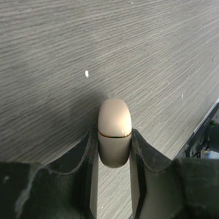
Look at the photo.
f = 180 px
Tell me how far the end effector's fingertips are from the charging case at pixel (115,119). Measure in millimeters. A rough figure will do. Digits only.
33
